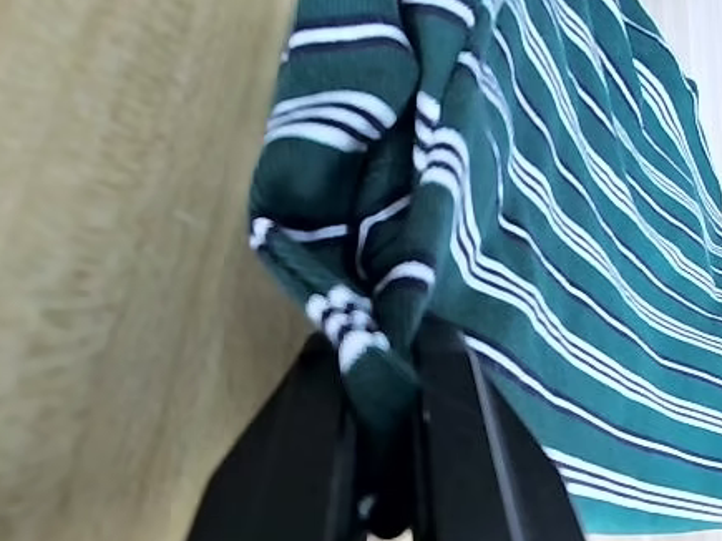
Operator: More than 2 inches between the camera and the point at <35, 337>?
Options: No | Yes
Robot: Yes
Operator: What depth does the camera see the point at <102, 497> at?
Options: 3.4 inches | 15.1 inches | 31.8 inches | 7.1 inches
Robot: 3.4 inches
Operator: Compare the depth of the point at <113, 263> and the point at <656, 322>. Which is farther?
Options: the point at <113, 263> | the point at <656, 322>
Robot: the point at <656, 322>
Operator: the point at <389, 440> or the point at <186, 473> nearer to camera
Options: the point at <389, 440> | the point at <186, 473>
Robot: the point at <389, 440>
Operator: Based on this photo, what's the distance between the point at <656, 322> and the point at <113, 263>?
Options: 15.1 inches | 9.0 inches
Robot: 9.0 inches
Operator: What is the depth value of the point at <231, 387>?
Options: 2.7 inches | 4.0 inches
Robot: 4.0 inches
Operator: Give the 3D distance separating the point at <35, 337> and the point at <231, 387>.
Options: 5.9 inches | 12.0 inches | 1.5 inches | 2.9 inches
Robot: 1.5 inches
